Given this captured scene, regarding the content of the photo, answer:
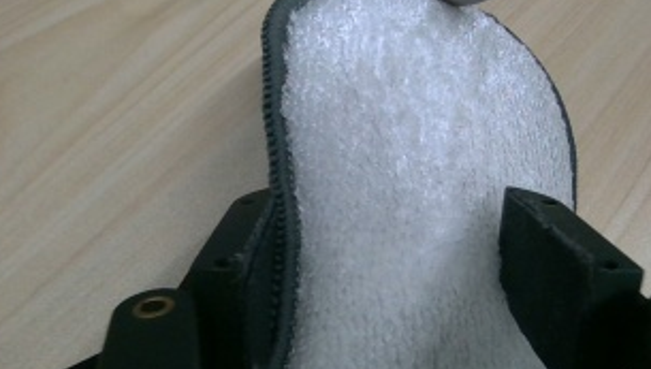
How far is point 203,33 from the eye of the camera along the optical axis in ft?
0.529

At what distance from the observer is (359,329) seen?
9.2cm

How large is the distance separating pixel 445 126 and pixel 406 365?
6.2cm

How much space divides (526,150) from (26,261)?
141 mm

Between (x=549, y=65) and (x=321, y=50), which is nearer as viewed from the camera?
(x=321, y=50)

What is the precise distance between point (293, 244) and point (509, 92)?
8.3 cm

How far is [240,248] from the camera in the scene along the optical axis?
0.075 m

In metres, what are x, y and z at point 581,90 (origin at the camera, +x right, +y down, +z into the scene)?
(0.088, -0.032, 0.154)

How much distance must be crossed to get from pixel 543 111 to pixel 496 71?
0.061 feet

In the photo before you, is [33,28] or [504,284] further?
[33,28]

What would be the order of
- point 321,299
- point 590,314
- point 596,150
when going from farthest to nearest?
1. point 596,150
2. point 321,299
3. point 590,314

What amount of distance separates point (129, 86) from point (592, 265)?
141mm

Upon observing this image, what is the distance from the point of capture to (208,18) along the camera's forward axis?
16.4 centimetres

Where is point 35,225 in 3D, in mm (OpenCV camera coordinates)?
(-81, 11, 134)

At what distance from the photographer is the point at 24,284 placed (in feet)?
0.419

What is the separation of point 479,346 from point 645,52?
13.5 cm

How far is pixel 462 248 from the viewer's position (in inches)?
4.07

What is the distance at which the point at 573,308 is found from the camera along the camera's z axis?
0.232 feet

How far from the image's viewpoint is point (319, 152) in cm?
10.7

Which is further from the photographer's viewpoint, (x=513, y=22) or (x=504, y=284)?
(x=513, y=22)

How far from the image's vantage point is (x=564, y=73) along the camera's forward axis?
0.515ft

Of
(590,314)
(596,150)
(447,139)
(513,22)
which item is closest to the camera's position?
(590,314)

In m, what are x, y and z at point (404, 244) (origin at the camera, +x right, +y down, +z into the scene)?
(0.017, 0.013, 0.100)
